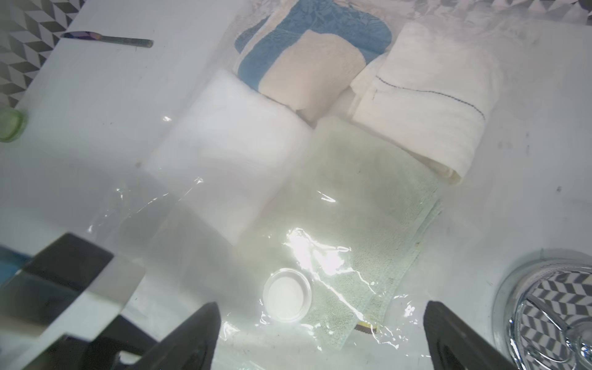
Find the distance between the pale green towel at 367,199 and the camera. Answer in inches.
9 inches.

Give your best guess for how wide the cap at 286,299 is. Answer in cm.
5 centimeters.

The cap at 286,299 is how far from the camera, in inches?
9 inches.

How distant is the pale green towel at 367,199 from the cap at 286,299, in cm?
14 centimeters.

